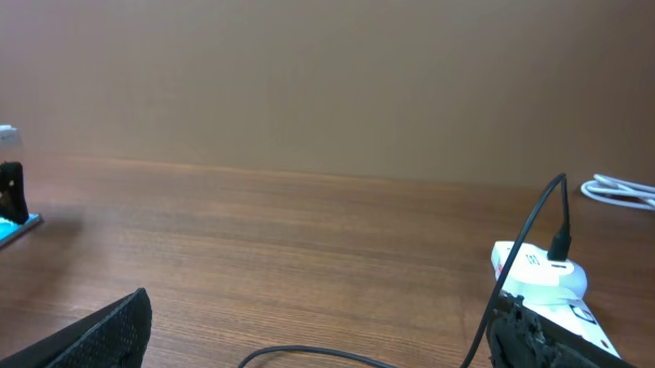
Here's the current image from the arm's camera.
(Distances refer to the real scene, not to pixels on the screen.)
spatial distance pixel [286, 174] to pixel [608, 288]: 478 millimeters
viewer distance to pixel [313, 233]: 468 millimeters
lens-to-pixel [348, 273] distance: 396 millimeters
